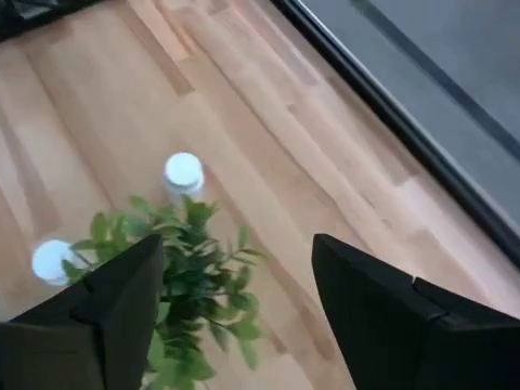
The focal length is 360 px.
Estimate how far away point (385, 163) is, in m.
0.443
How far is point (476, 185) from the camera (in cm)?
43.6
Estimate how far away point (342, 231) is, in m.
0.408
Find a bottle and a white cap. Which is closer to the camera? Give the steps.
Bottle: at (184, 177), depth ≈ 34.5 cm
White cap: at (52, 252), depth ≈ 31.2 cm
Comparison: 31.2 < 34.5
Closer to the camera: white cap
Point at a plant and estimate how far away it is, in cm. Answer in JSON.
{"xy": [206, 299], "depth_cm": 27.4}
